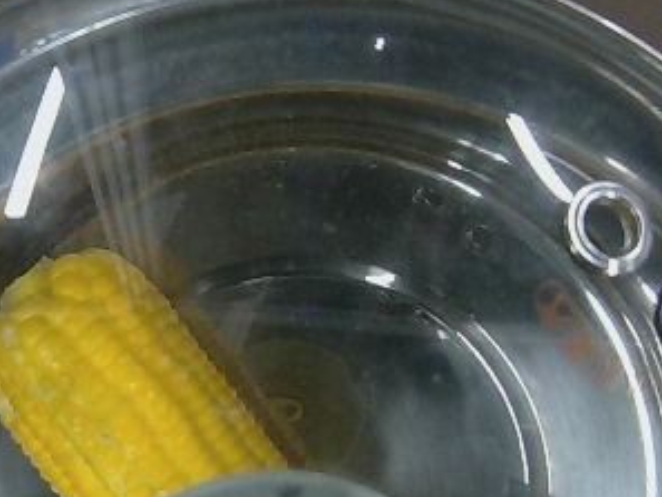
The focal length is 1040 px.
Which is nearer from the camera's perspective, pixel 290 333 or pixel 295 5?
pixel 295 5

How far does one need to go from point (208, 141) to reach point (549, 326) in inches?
3.67

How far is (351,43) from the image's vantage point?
21.9 cm

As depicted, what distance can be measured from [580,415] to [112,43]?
0.466ft

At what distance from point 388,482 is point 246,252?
0.07 m

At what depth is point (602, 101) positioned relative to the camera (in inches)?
8.32

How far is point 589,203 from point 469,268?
0.122 ft

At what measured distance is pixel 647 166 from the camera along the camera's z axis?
0.22 m

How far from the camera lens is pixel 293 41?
218 millimetres

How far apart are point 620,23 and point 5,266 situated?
0.20m

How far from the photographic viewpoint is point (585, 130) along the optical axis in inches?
8.59

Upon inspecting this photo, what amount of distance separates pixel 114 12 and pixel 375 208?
0.262 feet

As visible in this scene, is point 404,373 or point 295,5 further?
point 404,373

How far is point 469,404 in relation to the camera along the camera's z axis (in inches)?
10.60

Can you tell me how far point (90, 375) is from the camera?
0.23 metres

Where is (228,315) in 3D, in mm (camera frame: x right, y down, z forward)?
(-26, 17, 259)

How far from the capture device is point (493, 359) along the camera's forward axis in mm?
265

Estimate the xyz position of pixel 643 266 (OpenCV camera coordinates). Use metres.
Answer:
(0.066, 0.004, 0.233)

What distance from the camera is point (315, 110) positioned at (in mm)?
233

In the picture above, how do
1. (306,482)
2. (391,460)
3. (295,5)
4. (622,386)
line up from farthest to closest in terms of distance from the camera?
1. (391,460)
2. (622,386)
3. (295,5)
4. (306,482)

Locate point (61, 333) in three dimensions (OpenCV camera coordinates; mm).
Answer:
(-61, 19, 231)

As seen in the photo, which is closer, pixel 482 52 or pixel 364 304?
pixel 482 52

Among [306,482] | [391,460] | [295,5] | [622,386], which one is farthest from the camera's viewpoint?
[391,460]
